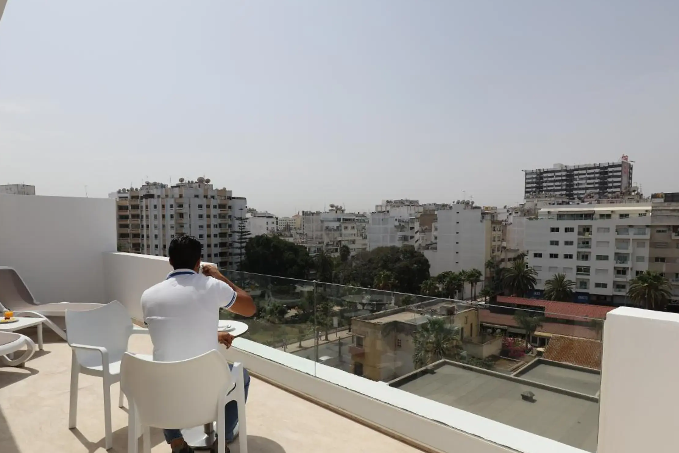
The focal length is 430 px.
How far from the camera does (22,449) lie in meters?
2.54

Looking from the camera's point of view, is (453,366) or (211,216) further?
(211,216)

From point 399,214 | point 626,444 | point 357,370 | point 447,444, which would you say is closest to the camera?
point 626,444

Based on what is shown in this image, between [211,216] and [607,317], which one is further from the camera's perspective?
[211,216]

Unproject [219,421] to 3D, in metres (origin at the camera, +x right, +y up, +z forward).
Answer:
(-0.56, -0.90, 1.92)

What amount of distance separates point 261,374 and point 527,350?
2390 mm

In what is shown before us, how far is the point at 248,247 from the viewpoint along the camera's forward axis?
5758cm

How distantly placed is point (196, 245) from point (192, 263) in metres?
0.10

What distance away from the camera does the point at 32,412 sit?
3087 millimetres

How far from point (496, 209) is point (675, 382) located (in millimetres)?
77165

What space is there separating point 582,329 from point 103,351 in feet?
8.86

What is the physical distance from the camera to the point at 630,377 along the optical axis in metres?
1.96

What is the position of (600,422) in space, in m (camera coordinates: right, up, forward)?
(1.24, -0.94, 2.06)

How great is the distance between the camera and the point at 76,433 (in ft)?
9.07

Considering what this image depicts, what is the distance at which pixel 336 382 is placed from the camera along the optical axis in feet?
10.7

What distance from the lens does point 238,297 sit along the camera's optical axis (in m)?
2.42

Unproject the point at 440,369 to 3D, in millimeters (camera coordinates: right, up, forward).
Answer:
(673, -965, 2873)

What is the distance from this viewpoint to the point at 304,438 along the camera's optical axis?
2.78m

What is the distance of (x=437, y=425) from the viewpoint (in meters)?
2.63

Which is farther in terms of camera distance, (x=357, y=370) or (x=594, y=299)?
(x=594, y=299)

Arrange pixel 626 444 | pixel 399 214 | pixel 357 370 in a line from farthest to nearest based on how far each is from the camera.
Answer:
pixel 399 214
pixel 357 370
pixel 626 444

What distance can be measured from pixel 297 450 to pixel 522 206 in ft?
281

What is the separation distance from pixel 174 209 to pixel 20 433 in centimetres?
6029
